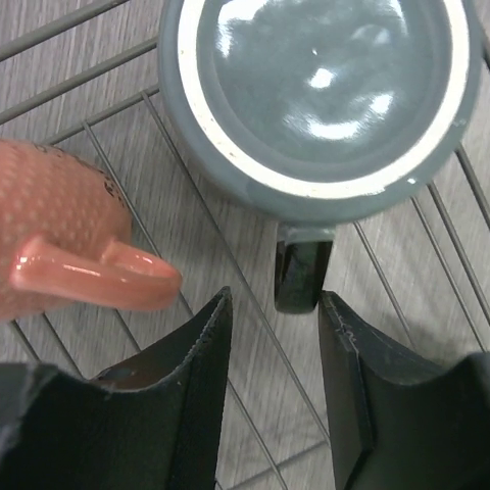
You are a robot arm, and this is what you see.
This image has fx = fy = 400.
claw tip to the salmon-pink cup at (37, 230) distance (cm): 8.0
